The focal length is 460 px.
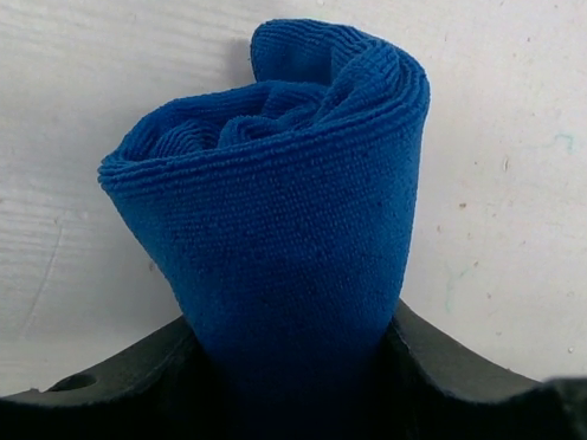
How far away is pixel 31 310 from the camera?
0.165 m

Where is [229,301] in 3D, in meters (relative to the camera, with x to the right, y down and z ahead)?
(-0.012, 0.015, 0.086)

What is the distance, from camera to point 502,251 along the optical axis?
0.220 metres

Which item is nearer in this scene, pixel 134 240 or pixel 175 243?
pixel 175 243

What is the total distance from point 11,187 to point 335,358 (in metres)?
0.123

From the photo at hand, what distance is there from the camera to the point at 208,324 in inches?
3.58

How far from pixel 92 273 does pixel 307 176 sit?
12.0 cm

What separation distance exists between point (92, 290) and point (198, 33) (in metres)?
0.097

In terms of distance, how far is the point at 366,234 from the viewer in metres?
0.085

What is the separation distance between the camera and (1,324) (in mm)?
164

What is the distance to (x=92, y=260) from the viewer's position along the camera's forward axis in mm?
167

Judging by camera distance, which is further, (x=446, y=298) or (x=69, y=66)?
(x=446, y=298)

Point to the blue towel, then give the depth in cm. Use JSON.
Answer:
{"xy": [288, 214], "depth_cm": 7.8}

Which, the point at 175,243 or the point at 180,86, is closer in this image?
the point at 175,243

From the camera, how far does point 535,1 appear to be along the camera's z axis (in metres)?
0.193

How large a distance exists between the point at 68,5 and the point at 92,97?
1.12 inches

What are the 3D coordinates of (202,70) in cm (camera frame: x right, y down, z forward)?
(-3.1, -5.2, 16.2)

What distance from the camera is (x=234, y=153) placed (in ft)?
0.243
